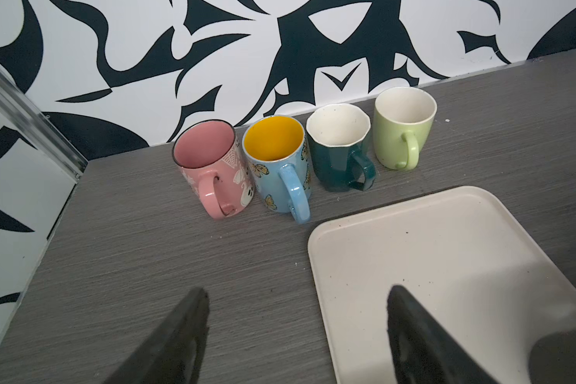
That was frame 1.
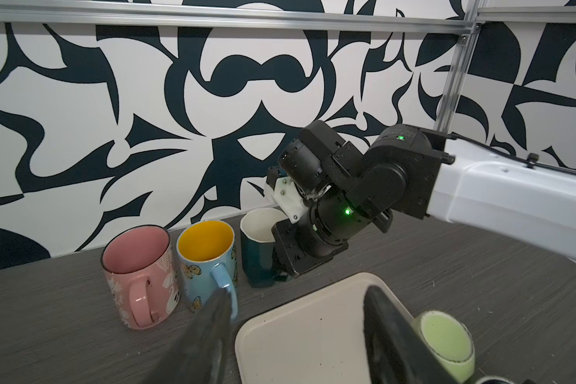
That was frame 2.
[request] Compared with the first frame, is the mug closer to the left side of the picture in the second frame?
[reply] yes
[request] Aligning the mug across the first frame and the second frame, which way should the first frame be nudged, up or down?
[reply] down
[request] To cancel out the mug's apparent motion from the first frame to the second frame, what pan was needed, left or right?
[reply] left
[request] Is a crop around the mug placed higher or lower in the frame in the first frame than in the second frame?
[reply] higher
